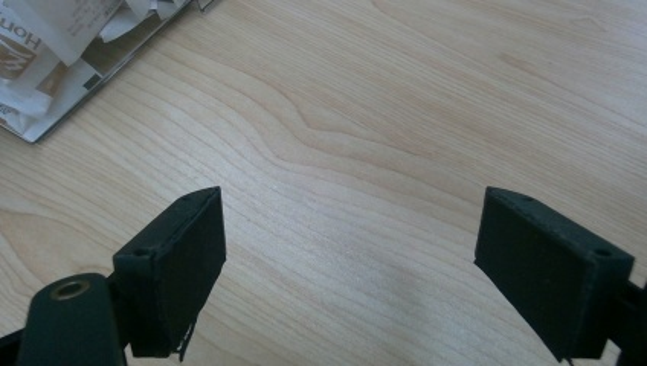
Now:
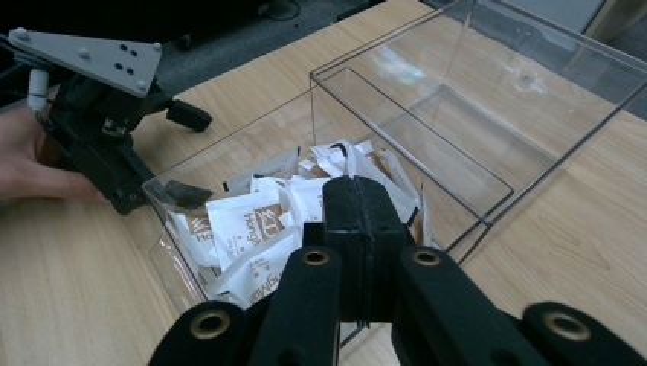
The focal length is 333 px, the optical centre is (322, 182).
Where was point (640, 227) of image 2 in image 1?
out of view
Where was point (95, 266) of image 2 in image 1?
out of view
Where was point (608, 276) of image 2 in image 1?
out of view
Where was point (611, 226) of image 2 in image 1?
out of view
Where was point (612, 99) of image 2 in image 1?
out of view
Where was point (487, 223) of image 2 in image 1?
out of view
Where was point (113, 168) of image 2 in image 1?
moved
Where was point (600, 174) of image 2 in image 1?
out of view
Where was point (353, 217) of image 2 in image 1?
on the gripper
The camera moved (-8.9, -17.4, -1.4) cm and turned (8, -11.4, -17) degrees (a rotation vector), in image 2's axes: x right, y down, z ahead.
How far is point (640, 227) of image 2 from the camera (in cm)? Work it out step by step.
Same point in image 1: out of view, so can't triangulate
Estimated depth: about 27.9 cm
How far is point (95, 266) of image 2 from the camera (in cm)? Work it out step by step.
Same point in image 1: out of view, so can't triangulate
Estimated depth: about 27.6 cm
